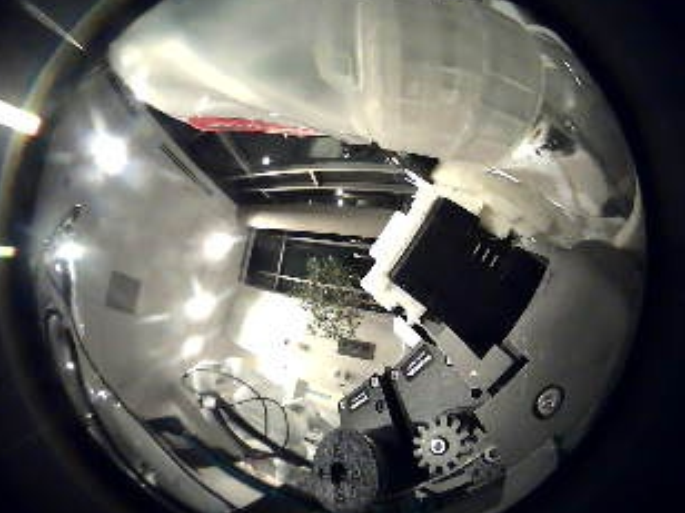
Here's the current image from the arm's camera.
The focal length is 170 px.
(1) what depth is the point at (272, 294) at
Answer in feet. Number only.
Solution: 10.7
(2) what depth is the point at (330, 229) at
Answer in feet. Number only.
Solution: 8.9
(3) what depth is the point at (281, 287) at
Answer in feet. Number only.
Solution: 11.3
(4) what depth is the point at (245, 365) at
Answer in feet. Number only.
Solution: 1.5
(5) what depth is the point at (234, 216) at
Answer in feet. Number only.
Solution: 10.6
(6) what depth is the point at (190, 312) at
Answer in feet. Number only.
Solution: 7.4
